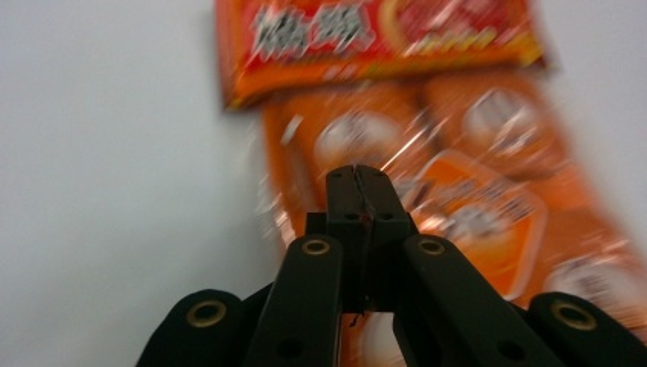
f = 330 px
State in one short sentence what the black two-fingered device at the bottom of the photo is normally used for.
It is used to grasp and pick up objects.
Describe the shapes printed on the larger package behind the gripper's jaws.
pale round shapes on orange
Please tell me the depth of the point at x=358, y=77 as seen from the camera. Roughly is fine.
17 centimeters
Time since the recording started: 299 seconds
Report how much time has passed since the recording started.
299 seconds
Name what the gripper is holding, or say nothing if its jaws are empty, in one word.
Nothing
